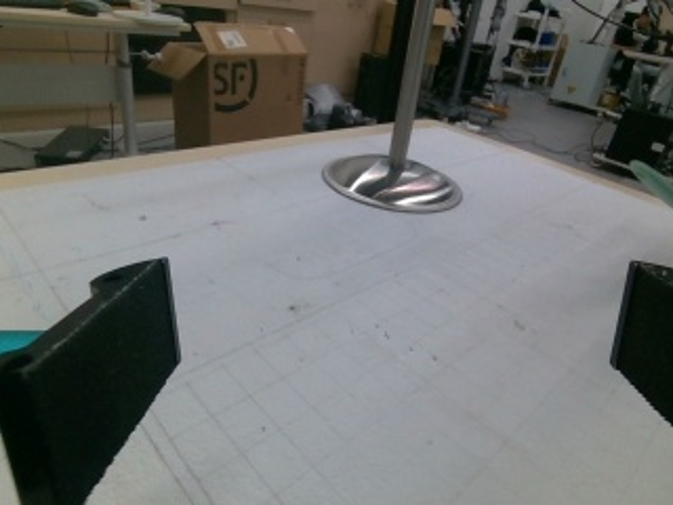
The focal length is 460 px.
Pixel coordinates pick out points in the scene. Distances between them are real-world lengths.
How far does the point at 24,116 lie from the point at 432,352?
268.6 cm

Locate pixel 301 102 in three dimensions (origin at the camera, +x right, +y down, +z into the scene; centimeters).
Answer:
(-15.8, -68.8, 209.2)

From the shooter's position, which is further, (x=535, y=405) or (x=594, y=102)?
(x=594, y=102)

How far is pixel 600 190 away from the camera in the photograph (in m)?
0.571

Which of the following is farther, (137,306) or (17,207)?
(17,207)

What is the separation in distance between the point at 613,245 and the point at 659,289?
0.403 m

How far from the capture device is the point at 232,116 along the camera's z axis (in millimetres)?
1851

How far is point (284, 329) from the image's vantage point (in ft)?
0.877

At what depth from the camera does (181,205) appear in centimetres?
38.6

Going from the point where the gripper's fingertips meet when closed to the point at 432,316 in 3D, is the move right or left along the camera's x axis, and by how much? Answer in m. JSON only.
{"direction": "right", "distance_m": 0.049}

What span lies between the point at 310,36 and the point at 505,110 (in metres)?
1.592

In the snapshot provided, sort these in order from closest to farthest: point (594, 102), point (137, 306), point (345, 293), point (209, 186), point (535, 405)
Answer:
point (137, 306) → point (535, 405) → point (345, 293) → point (209, 186) → point (594, 102)

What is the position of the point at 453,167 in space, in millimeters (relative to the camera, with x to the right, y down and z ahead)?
(147, -107, 570)

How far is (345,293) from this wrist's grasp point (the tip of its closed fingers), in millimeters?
193

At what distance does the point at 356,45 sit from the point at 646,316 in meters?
3.557

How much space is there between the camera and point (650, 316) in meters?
0.083

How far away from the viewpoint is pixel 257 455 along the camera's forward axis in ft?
0.639

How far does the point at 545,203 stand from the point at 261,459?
432mm

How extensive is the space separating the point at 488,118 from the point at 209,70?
7.932ft

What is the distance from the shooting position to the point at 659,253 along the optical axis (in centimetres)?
42.6

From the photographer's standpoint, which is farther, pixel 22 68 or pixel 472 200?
pixel 22 68

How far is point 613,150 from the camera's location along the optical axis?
286.4 centimetres

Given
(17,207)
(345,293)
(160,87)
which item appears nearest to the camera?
(345,293)

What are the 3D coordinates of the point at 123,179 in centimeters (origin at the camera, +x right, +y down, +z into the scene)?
(-19.2, -6.5, 41.4)

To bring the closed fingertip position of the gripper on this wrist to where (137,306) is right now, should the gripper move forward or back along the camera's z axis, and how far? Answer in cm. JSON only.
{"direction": "back", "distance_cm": 3.5}

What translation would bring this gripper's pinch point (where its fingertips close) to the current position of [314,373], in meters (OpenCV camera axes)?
(-0.024, 0.056, 0.126)

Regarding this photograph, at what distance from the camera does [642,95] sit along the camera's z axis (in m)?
3.130
